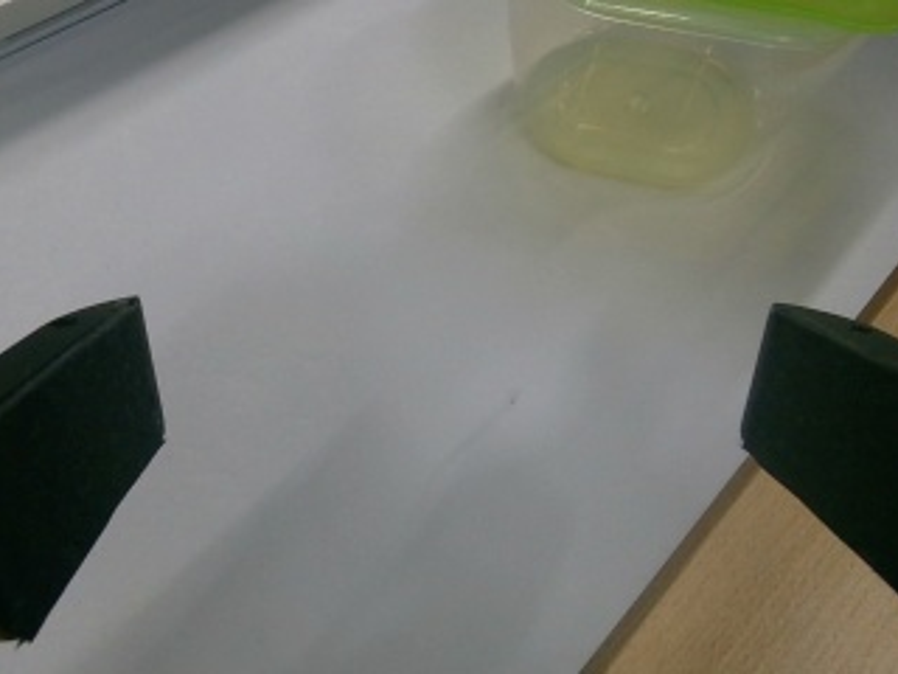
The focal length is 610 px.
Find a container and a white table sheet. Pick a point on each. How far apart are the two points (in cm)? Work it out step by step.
Container: at (663, 82), depth ≈ 19.7 cm
White table sheet: at (456, 318), depth ≈ 15.1 cm
Offset in the image plane ≈ 10.6 cm
Depth offset = 19.7 − 15.1 = 4.6 cm
Total distance = √(offset in the image plane² + depth offset²) = √(10.6² + 4.6²) = 11.6 cm
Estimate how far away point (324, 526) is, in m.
0.125
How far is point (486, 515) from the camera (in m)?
0.126
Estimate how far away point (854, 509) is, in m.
0.072
